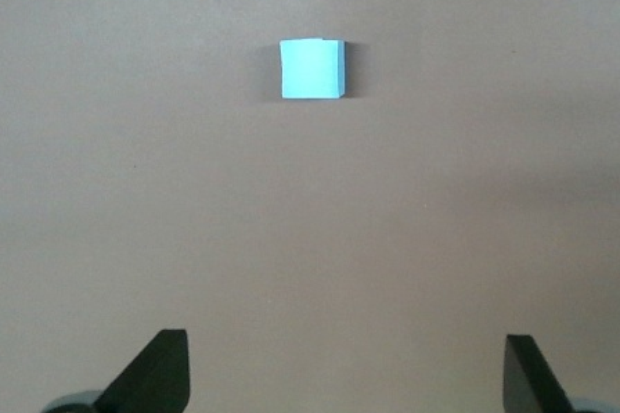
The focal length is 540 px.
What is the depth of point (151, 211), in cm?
65.1
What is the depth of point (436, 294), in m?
0.660
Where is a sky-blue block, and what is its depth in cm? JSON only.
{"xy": [313, 63], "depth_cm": 54.8}
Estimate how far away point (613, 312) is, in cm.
65.6
